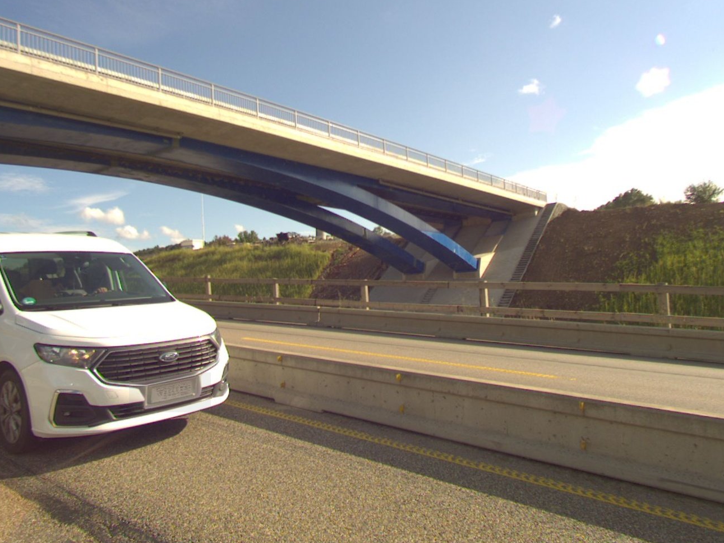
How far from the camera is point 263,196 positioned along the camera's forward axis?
114 feet

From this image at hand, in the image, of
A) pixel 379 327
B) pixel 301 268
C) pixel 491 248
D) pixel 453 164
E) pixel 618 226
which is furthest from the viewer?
pixel 301 268

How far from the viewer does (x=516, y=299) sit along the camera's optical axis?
139 feet

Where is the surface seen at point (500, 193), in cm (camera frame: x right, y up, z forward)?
(1092, 601, 4491)

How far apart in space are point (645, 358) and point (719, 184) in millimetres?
71409

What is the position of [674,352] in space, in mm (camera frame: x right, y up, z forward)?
(5208, -1313, 9769)

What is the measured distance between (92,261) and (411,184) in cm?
3221

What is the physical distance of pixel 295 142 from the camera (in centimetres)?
2588

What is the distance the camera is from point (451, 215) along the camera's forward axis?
53.5 metres

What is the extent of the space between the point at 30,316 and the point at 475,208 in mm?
44397

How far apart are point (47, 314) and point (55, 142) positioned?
19090 mm

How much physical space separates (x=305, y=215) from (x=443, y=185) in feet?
32.2

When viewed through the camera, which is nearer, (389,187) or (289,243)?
(389,187)

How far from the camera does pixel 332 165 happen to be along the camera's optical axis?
101 ft

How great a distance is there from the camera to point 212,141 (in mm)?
24571

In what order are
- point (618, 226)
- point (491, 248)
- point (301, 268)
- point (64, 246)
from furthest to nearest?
point (301, 268)
point (491, 248)
point (618, 226)
point (64, 246)

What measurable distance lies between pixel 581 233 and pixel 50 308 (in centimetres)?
4713

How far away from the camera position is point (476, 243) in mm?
52241

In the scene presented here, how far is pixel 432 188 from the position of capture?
3923 centimetres

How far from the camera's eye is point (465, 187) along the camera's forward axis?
131ft

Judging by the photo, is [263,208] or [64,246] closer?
[64,246]

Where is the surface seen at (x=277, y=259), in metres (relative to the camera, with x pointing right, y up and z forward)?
(-10.20, 1.45, 66.83)

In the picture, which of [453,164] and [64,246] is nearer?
[64,246]
